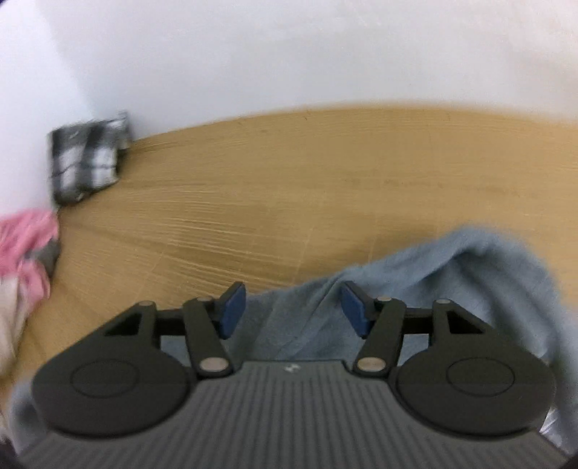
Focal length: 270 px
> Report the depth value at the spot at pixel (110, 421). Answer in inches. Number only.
1.4
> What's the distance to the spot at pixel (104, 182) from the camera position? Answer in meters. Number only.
0.538
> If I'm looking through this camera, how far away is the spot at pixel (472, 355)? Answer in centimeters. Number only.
5.5
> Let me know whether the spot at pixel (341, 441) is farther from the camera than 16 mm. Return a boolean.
True
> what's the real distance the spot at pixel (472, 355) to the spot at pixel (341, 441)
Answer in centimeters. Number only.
4.2
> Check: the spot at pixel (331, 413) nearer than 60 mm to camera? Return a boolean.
True
